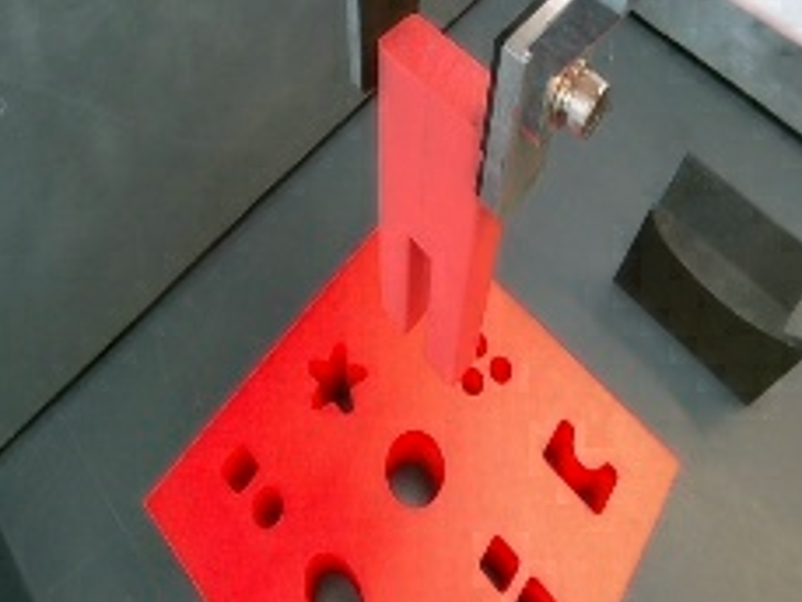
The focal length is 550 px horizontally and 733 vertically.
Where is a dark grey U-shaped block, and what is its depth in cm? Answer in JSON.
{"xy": [719, 267], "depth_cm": 45.1}
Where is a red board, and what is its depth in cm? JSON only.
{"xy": [425, 460], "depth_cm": 35.5}
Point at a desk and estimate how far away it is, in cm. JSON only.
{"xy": [758, 530], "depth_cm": 36.8}
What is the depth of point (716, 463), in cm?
38.7
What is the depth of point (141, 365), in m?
0.400
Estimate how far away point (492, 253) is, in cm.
17.6
